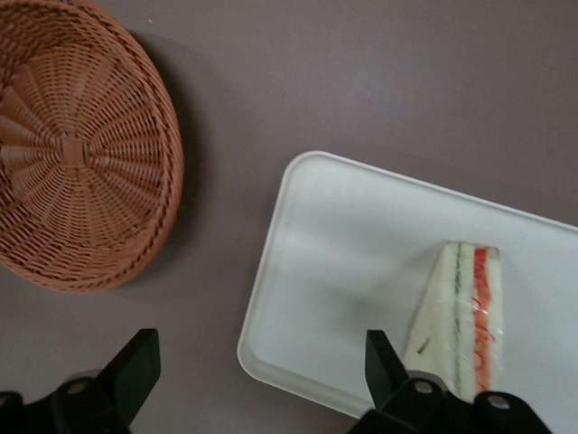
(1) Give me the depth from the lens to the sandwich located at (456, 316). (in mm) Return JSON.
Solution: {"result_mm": 291}
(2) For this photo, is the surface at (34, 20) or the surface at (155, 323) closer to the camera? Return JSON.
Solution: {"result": "surface at (34, 20)"}
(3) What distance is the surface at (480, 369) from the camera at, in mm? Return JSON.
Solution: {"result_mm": 265}
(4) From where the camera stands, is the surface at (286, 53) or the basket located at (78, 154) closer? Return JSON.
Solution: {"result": "surface at (286, 53)"}
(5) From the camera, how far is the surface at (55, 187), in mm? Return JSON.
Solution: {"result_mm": 395}
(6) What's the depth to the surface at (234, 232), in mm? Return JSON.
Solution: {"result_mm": 379}
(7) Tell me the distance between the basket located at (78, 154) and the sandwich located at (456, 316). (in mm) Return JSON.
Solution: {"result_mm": 411}
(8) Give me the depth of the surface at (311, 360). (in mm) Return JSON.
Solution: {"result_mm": 393}
